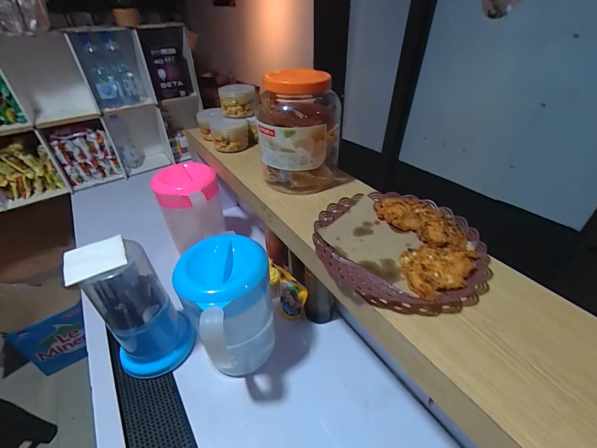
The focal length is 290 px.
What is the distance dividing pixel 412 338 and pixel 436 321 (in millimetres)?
39

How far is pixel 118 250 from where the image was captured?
0.48 metres

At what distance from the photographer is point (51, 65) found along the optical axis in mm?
946

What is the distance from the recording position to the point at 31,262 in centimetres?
133.1

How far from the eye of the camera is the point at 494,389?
0.28 metres

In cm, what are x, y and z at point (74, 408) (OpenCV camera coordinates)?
(-103.5, 85.1, 134.5)

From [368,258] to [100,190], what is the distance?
3.984ft

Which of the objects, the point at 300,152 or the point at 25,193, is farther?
the point at 25,193

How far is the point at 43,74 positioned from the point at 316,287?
1.15 m

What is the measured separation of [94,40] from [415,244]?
115.0cm

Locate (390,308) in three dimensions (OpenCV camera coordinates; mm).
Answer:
(111, 102, 353)

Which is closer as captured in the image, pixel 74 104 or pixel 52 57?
pixel 52 57

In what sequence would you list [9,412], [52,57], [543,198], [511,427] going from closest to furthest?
[511,427], [52,57], [9,412], [543,198]

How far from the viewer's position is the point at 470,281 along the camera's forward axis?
0.36 metres

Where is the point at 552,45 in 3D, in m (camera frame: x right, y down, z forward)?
(1.241, -0.871, 1.422)

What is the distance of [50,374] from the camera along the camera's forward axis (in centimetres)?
139.0

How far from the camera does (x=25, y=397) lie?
1.35 m

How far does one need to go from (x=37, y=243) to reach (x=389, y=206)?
1.57 meters

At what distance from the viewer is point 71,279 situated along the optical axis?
43.7cm

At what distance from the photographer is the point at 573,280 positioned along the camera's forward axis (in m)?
1.14

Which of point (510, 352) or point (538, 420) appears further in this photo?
point (510, 352)

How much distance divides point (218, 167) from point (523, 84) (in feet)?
5.92

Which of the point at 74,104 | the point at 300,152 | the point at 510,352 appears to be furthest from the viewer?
the point at 74,104
